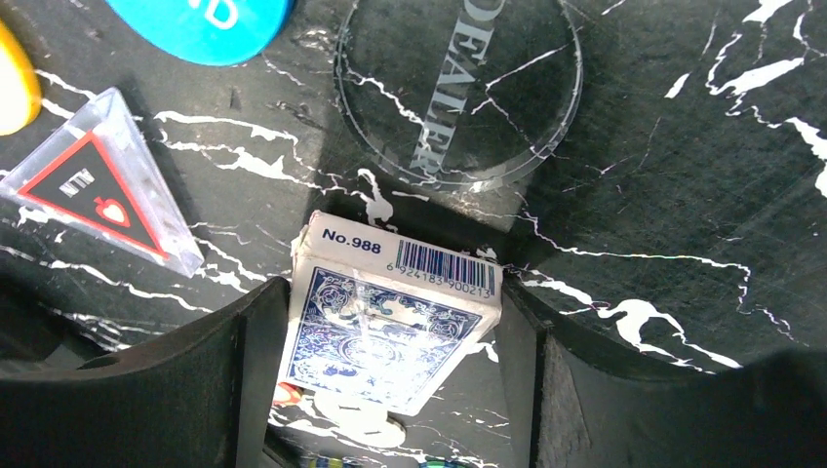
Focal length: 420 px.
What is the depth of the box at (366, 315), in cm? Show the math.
Physical size ≈ 6.3 cm
Edges: (291, 294), (472, 346)
Apparent size = √((472 − 291)² + (346 − 294)²) = 188 px
Distance = focal length × physical size ÷ apparent size = 420 × 6.3 ÷ 188 = 14.1 cm
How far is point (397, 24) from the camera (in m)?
0.097
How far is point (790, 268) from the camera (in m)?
0.126
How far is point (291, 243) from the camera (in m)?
0.154
